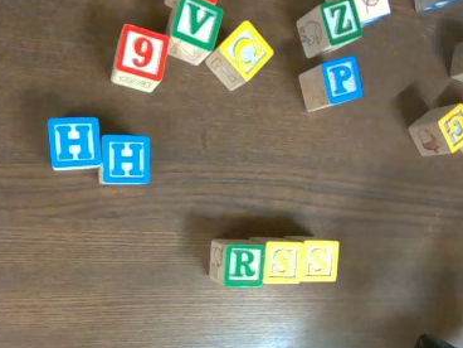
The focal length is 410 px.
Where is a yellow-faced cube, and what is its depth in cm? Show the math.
Pixel: (317, 265)
Edges: (314, 240), (314, 281)
Size in the image = 281 - 240 = 41 px
Actual size ≈ 3.1 cm
Depth = focal length × actual size / size in the image = 410 × 3.1 / 41 = 31.0 cm
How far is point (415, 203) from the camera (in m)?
0.36
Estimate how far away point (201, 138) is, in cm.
30.6
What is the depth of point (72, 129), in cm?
25.1
